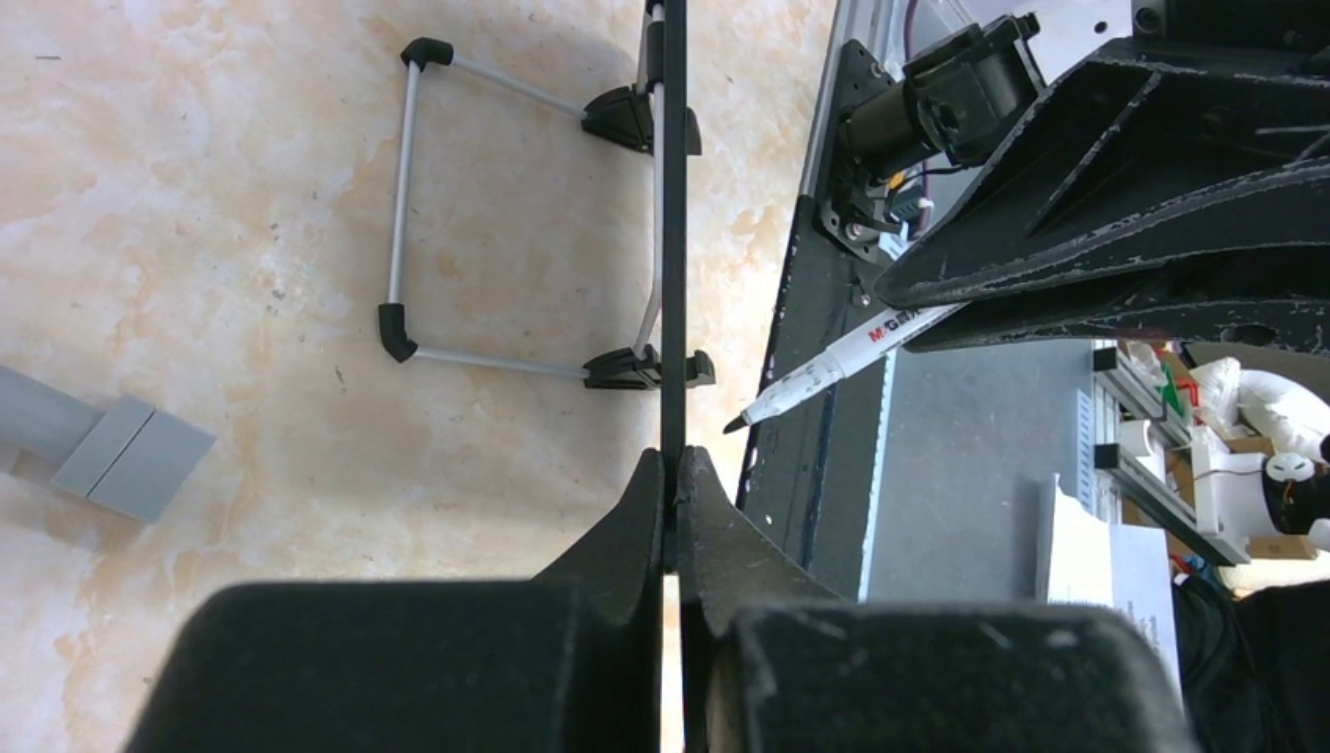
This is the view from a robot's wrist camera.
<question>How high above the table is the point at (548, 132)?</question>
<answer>about 0.0 cm</answer>
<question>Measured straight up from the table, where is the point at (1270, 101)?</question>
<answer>about 28.1 cm</answer>
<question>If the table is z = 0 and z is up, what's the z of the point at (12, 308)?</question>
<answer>about 0.0 cm</answer>
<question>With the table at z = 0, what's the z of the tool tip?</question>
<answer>about 18.2 cm</answer>
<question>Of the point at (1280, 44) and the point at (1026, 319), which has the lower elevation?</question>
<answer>the point at (1026, 319)</answer>
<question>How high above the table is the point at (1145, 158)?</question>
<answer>about 25.7 cm</answer>
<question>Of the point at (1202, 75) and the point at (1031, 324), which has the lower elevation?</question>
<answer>the point at (1031, 324)</answer>
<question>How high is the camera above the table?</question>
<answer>about 29.9 cm</answer>
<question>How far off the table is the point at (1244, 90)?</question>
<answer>about 27.8 cm</answer>
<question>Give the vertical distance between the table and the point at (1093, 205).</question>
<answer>about 24.8 cm</answer>
